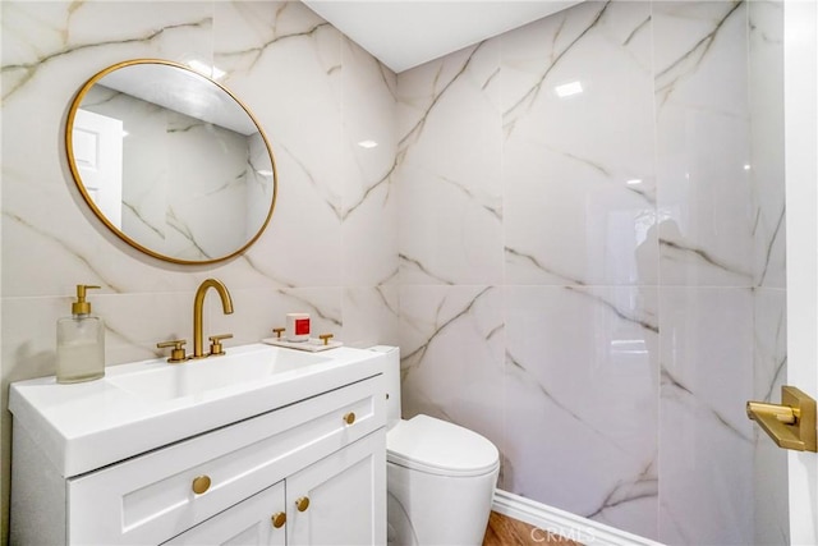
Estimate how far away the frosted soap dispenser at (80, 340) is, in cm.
86.1
